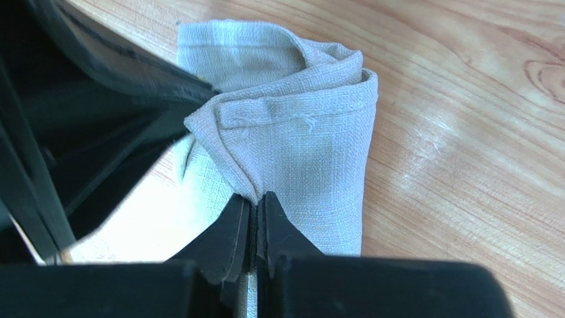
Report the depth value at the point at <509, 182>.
That's 6.1 inches.
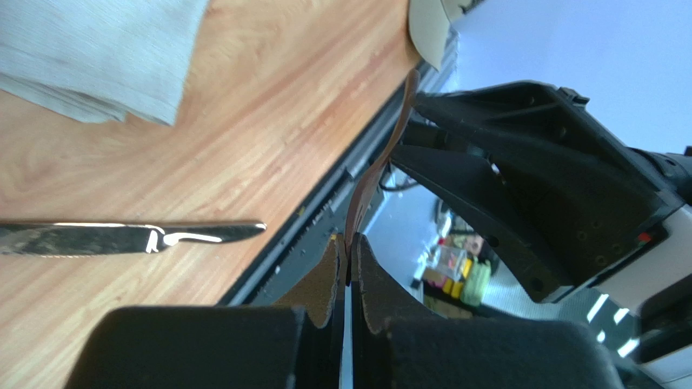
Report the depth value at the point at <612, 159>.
That's 6.0 inches.
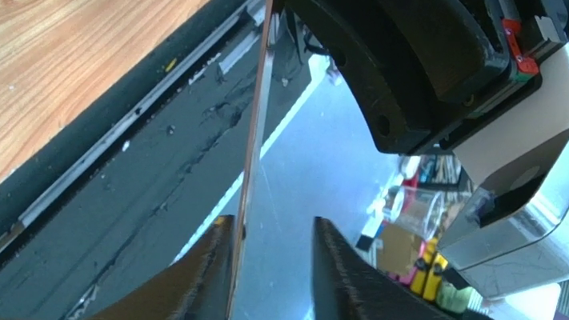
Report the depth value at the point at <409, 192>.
That's 36.3 inches.
